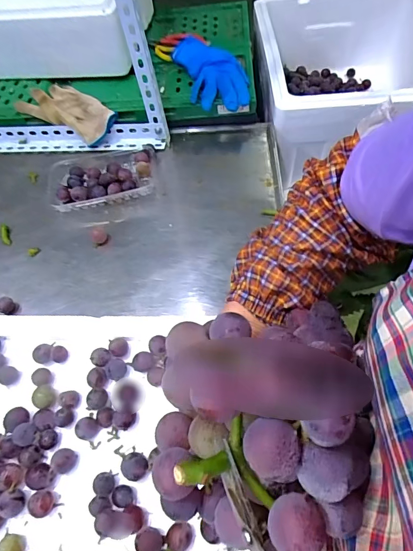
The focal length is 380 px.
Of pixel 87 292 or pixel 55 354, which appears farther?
pixel 87 292

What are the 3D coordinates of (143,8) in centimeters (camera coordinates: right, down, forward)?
(-13.5, -56.8, 80.6)

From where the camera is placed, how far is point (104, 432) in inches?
16.78

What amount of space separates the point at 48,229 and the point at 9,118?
0.898ft

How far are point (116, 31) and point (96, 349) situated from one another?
1.784ft

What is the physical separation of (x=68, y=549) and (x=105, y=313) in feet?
0.87

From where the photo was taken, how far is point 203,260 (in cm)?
55.9

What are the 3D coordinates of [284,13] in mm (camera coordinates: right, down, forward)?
(175, -584, 844)

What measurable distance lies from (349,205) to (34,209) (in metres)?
0.52

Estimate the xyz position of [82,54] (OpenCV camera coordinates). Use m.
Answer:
(-0.232, -0.414, 0.709)

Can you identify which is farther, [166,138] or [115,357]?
[166,138]

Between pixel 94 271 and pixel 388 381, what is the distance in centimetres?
45.4

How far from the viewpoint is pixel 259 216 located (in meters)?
0.60

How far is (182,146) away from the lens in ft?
2.29

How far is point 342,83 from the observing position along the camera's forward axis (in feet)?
3.02

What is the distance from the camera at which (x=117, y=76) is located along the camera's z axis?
73.1 cm

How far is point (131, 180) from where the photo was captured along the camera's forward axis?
63.7cm

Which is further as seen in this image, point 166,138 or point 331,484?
point 166,138

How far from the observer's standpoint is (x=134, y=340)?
0.48 m

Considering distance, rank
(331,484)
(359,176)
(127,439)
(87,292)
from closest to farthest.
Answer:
(331,484)
(359,176)
(127,439)
(87,292)

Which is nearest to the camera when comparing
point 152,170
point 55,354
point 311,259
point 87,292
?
point 311,259

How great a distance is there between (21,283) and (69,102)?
0.37 m

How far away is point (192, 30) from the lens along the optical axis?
32.00 inches
